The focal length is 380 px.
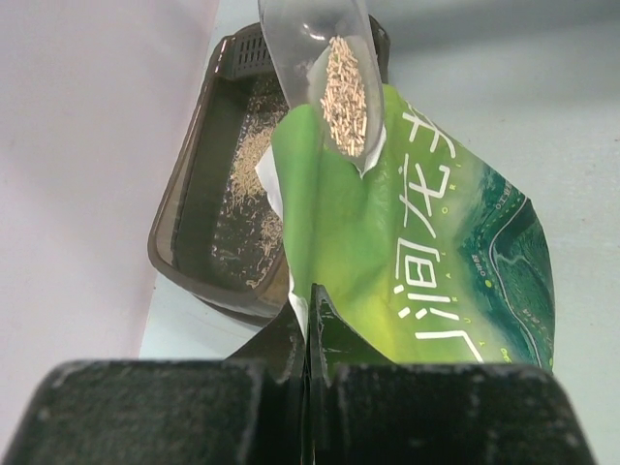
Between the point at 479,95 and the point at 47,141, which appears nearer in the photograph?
the point at 479,95

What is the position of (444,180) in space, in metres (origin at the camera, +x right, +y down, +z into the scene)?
(0.075, -0.031, 0.217)

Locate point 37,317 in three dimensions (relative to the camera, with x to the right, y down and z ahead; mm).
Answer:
(-377, 112, 512)

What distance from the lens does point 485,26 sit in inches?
15.07

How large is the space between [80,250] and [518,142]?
0.574 m

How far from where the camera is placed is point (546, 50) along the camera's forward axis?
348 mm

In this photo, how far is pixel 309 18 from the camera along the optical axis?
0.179 meters

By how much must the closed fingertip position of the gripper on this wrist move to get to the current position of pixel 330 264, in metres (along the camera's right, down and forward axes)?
(0.009, -0.006, 0.002)

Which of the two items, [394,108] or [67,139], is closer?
[394,108]

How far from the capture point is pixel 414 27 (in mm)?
429

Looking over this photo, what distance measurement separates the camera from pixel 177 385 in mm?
33

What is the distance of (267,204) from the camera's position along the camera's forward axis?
1.672ft

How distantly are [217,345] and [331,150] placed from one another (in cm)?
43.4

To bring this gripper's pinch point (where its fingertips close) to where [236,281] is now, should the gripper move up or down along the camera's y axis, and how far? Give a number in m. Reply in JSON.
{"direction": "down", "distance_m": 0.045}

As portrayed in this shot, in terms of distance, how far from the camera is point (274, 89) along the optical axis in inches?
20.67

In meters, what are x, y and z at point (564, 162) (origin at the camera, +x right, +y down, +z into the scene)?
(0.218, -0.064, 0.326)

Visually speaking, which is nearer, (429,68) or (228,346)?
(429,68)

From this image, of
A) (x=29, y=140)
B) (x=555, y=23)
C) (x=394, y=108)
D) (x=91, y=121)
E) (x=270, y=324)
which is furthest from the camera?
(x=91, y=121)

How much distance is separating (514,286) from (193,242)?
1.357ft

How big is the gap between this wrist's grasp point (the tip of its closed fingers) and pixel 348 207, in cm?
3.8

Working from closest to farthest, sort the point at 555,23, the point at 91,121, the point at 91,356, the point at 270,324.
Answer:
the point at 270,324
the point at 555,23
the point at 91,121
the point at 91,356

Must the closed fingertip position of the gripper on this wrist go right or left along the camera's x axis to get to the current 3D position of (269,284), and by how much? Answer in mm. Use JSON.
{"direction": "left", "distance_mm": 38}

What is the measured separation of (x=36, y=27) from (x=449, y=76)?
0.503 m

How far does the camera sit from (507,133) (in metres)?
0.357

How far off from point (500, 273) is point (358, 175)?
11.7cm

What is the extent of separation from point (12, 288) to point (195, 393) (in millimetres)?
594

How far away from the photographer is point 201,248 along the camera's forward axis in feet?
1.745
